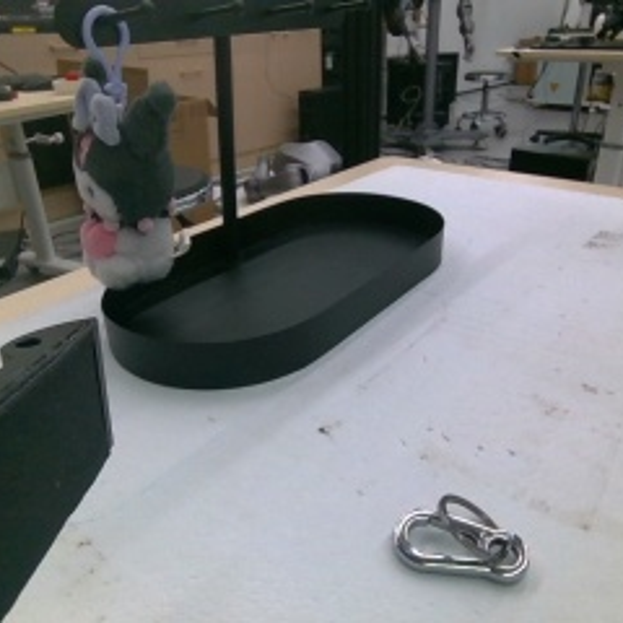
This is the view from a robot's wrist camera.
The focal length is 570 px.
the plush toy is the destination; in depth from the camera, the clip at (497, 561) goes farther
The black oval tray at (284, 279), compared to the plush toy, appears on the right side in the image.
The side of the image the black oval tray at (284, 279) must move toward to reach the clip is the right.
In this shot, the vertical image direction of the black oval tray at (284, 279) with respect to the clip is up.
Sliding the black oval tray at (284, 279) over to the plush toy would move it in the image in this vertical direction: up.
